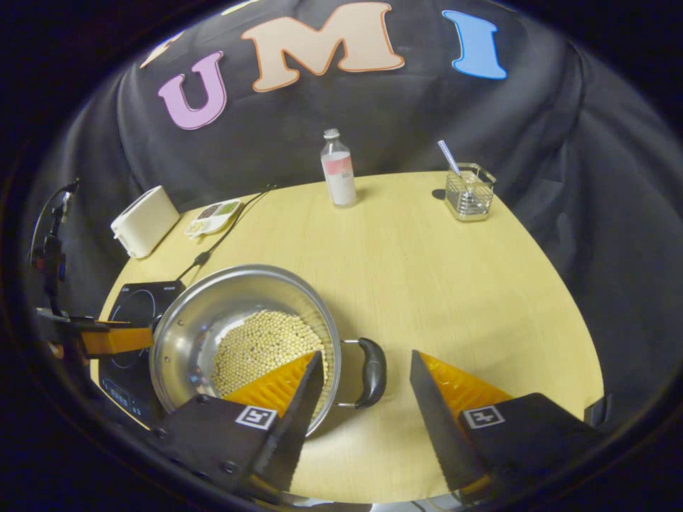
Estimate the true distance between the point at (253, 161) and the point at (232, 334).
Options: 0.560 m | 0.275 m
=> 0.560 m
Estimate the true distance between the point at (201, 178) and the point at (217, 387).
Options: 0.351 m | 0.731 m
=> 0.731 m
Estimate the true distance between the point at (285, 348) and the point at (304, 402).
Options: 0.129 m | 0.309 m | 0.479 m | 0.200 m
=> 0.200 m
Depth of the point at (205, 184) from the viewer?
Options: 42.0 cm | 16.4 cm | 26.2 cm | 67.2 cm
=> 67.2 cm
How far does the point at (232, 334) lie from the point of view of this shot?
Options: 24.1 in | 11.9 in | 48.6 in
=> 11.9 in
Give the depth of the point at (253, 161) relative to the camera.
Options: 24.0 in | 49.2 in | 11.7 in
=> 24.0 in
